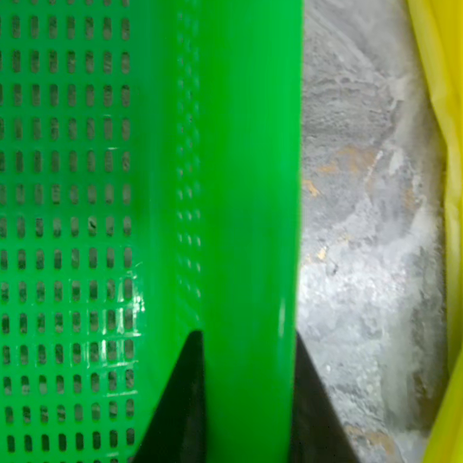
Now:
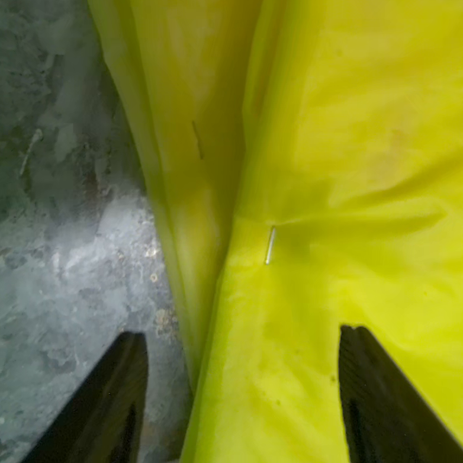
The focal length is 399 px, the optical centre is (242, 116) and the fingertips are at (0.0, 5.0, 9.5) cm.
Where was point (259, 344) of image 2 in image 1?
out of view
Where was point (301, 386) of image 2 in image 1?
out of view
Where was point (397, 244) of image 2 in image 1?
out of view
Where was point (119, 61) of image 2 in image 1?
[443, 102]
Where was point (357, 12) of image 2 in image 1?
out of view
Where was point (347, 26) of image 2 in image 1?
out of view
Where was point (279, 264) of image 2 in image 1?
out of view
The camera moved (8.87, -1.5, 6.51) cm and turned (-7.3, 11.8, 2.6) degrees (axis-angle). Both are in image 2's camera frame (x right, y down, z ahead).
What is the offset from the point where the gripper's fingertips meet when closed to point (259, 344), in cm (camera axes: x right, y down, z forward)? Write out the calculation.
Match in image 1: out of view, so can't triangulate
Estimated depth ≈ 13.8 cm
Right of the camera ≈ 0.6 cm
Down from the camera ≈ 7.4 cm
From the fingertips = (right, down, depth) - fingertips = (0.6, 7.4, 13.8) - (0.0, 5.0, 9.5) = (0.6, 2.4, 4.3) cm
Between the fingers? no
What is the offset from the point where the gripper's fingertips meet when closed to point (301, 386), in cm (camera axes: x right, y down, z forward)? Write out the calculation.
Match in image 1: out of view, so can't triangulate
Estimated depth ≈ 14.0 cm
Right of the camera ≈ 2.1 cm
Down from the camera ≈ 8.9 cm
From the fingertips = (right, down, depth) - fingertips = (2.1, 8.9, 14.0) - (0.0, 5.0, 9.5) = (2.1, 3.9, 4.5) cm
Between the fingers? no
